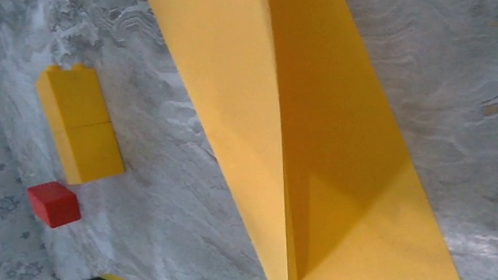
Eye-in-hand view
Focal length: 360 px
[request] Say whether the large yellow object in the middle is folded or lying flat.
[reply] folded
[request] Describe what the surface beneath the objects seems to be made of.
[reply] marble-like stone
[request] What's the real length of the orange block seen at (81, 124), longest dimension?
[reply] 7.7 centimetres.
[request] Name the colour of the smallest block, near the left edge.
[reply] red
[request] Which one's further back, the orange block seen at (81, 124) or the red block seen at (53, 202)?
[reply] The red block.
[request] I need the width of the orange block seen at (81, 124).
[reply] 4.2 centimetres.
